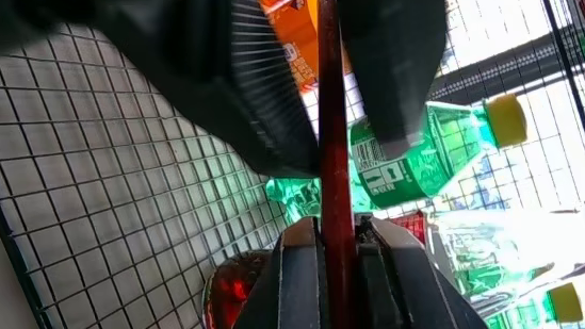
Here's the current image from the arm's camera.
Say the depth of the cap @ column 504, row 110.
About 228 millimetres.
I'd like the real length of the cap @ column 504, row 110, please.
Best guess, 28 millimetres.
